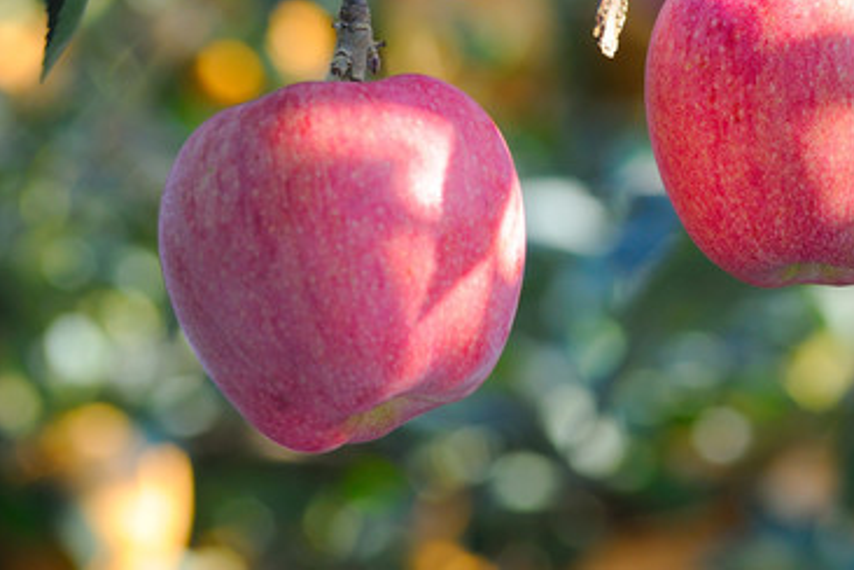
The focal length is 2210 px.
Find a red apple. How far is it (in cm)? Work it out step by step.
Pixel: (346, 253)
Opposite edges: (225, 393), (472, 103)
Size in pixels = √((472 - 225)² + (393 - 103)²) = 381 px
Physical size ≈ 8.5 cm
Depth = focal length × physical size / size in pixels = 2210 × 8.5 / 381 = 49.3 cm
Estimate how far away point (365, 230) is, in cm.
49.0
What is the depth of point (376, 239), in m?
0.49
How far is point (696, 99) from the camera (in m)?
0.51
